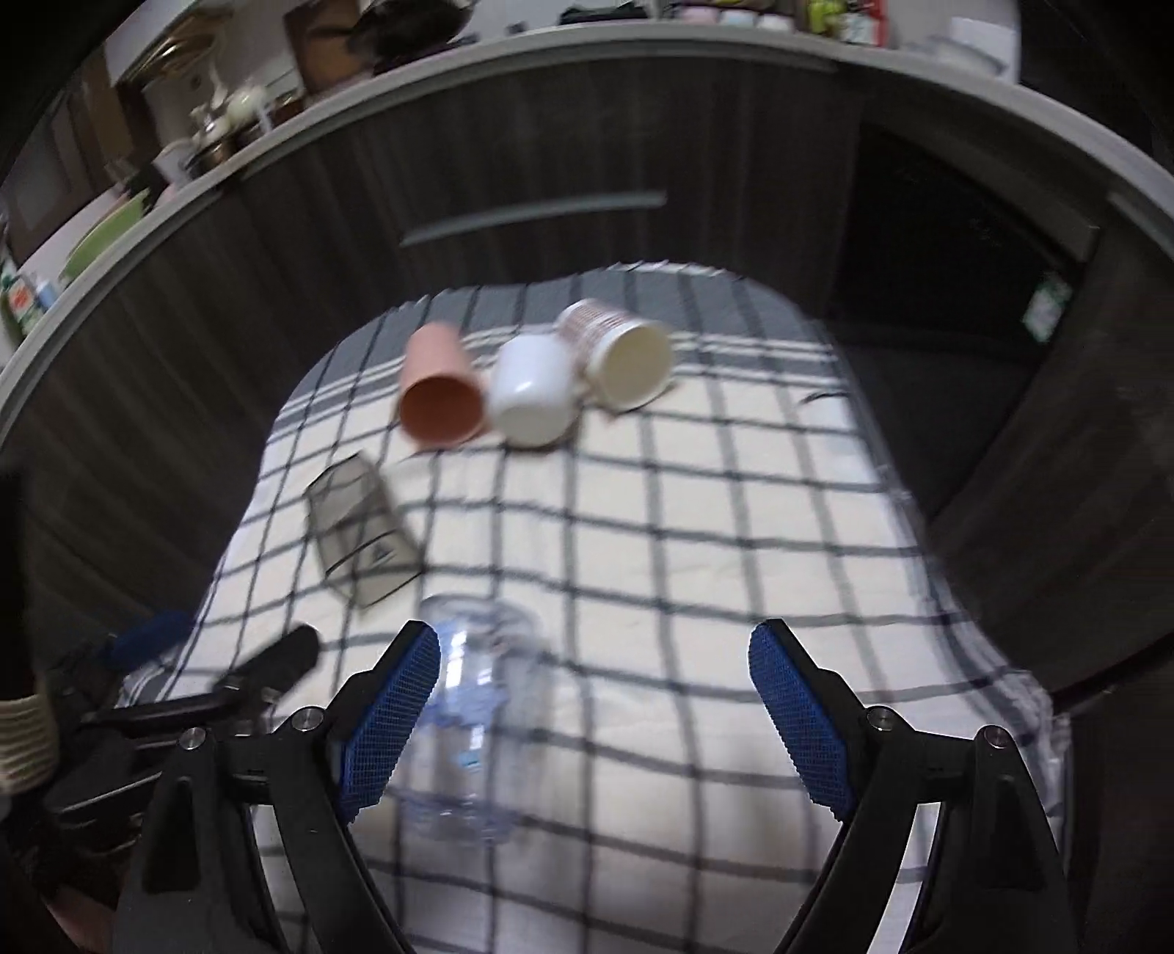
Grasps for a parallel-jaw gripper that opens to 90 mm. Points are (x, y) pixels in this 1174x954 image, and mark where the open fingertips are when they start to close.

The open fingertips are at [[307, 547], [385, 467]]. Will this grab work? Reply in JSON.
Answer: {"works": true}

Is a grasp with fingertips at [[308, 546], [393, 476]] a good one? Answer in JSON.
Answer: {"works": true}

